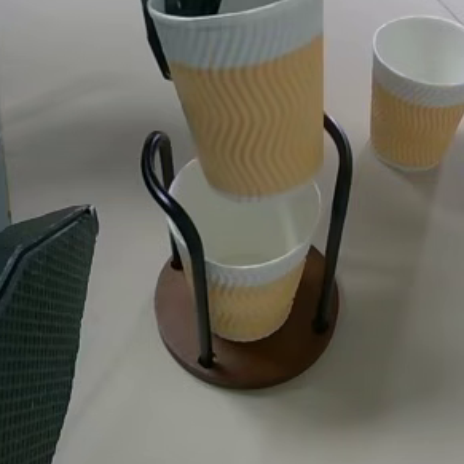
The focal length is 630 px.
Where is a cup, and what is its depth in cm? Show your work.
Pixel: (431, 62)
Edge pixels: (427, 168), (432, 17)
Size in pixels = √((432 − 427)² + (168 − 17)²) = 151 px
Physical size ≈ 10.2 cm
Distance = focal length × physical size ÷ size in pixels = 630 × 10.2 ÷ 151 = 42.6 cm
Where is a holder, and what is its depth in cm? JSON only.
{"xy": [222, 362], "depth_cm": 33.1}
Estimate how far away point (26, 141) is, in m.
0.450
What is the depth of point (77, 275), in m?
0.095
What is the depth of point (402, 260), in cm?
38.3
